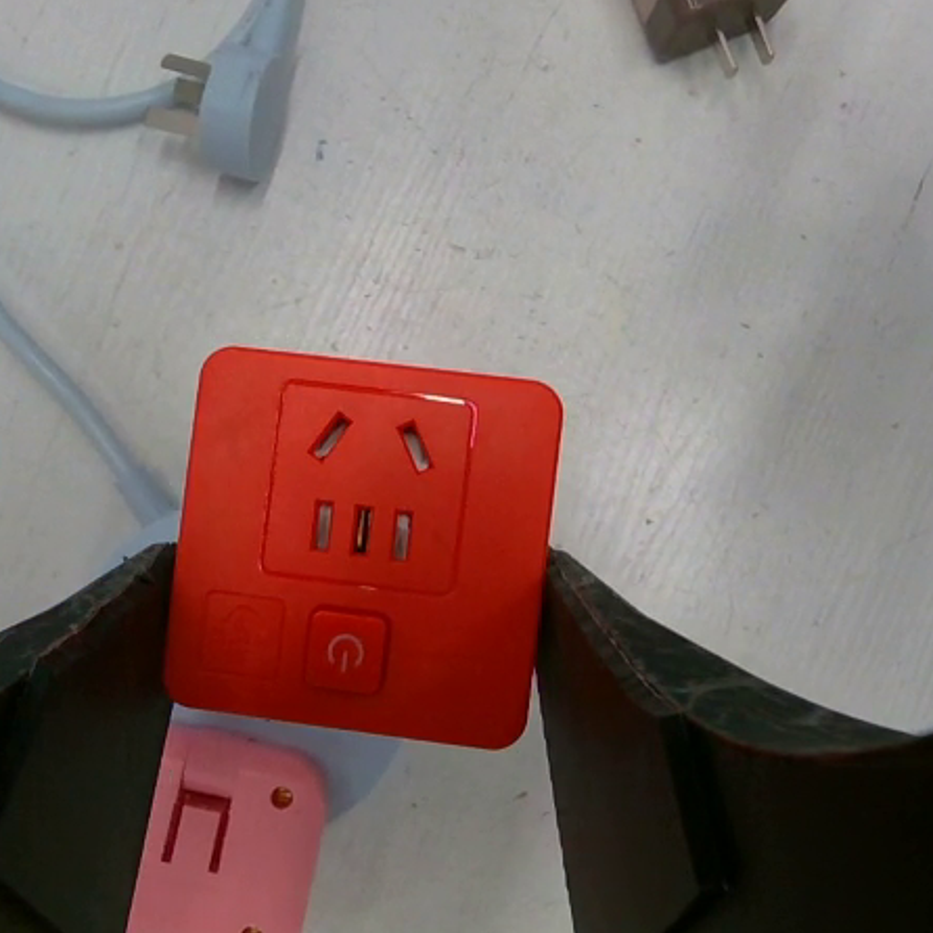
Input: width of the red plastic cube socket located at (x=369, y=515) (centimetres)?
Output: Close to 5.7 centimetres.
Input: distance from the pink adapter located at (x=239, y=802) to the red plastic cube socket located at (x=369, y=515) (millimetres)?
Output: Estimated: 122 millimetres.
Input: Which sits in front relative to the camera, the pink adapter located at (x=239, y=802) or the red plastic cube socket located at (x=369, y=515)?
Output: The red plastic cube socket is nearer the lens.
